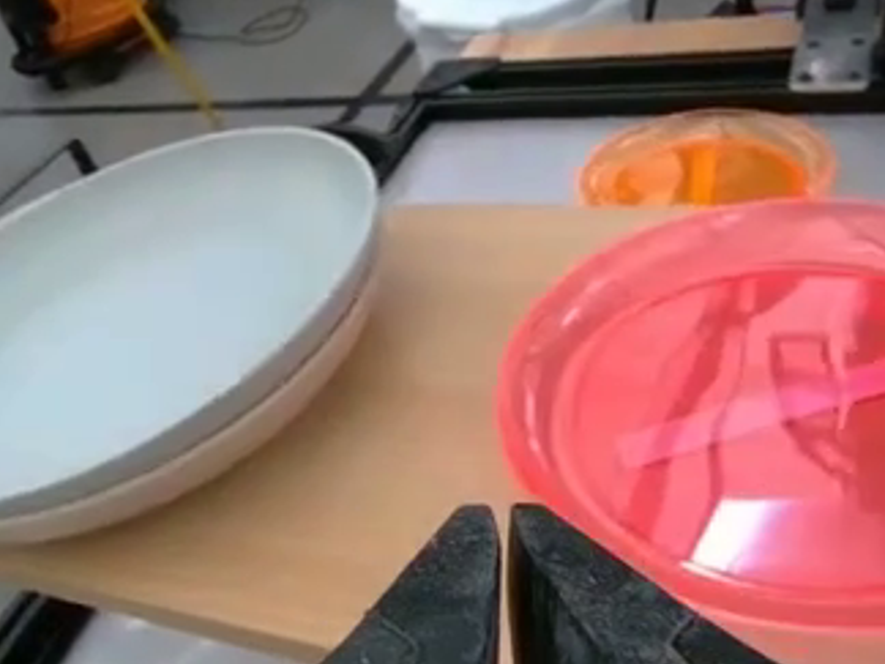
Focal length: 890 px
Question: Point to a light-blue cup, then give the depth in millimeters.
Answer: No light-blue cup in view.

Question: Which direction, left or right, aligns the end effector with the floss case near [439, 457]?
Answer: Not in this picture.

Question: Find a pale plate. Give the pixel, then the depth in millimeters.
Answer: [102, 315], 351 millimetres

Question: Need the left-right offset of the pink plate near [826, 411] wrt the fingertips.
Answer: Right: 98 millimetres.

